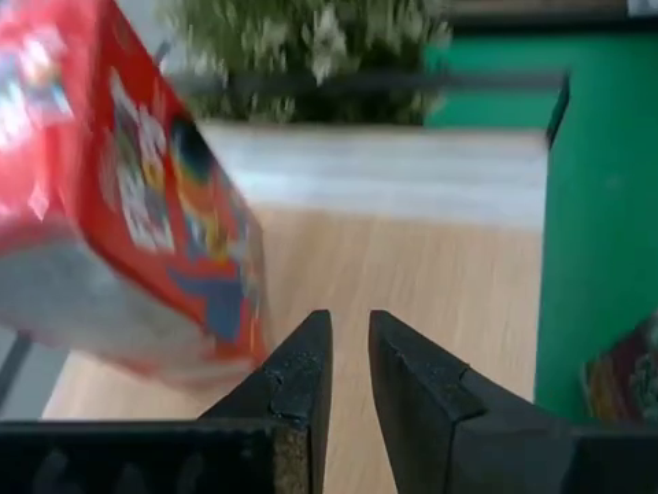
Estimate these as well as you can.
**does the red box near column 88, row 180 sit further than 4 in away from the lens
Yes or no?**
no

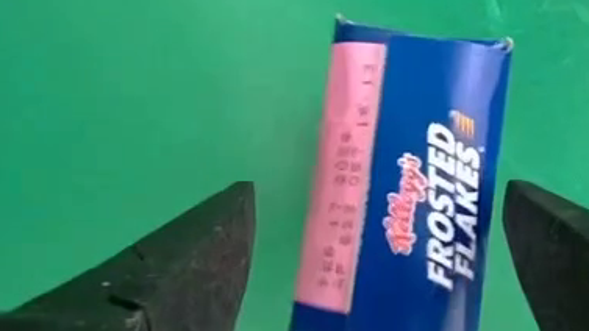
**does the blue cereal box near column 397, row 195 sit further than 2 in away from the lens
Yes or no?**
yes

